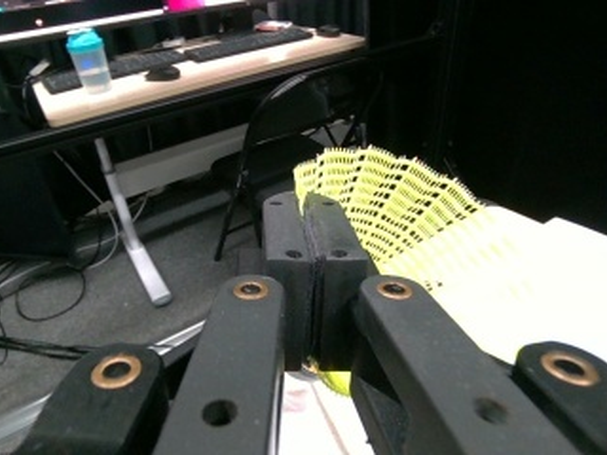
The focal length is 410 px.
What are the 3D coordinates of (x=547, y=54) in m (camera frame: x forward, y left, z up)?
(1.157, -0.654, 0.468)

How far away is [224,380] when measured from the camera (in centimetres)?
5.4

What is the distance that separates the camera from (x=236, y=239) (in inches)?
67.29

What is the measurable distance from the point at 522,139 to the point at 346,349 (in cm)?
142.4

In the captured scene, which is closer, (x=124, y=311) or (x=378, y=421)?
(x=378, y=421)

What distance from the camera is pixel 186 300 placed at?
1443 millimetres

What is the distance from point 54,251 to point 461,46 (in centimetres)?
158.7

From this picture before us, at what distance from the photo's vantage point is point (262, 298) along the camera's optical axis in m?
0.074

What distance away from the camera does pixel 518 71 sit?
124.1 centimetres

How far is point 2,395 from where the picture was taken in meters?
1.149

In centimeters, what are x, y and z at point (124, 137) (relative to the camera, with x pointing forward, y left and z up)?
(154.7, 70.0, 35.2)

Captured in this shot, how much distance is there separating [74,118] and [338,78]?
2.230ft

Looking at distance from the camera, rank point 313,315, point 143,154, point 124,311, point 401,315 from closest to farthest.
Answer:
point 401,315 < point 313,315 < point 124,311 < point 143,154

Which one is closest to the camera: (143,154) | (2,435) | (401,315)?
(401,315)

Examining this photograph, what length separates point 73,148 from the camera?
5.103ft

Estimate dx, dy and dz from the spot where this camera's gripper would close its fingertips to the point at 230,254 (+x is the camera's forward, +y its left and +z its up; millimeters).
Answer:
(1533, 299, -105)

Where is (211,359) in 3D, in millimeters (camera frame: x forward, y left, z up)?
(58, 13, -19)

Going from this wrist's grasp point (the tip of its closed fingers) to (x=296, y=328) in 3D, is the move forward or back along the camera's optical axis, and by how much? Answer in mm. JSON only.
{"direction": "back", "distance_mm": 24}

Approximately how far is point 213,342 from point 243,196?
1154mm

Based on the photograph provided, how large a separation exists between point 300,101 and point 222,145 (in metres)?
0.723

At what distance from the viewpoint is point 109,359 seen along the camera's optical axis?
2.32 inches

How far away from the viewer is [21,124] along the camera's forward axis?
3.911ft

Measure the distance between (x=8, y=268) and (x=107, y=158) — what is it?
2.278 feet

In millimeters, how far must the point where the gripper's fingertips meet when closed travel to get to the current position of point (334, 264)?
28

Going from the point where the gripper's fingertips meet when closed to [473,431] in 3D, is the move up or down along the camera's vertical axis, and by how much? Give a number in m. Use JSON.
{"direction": "down", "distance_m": 0.017}

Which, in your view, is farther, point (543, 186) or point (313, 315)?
point (543, 186)
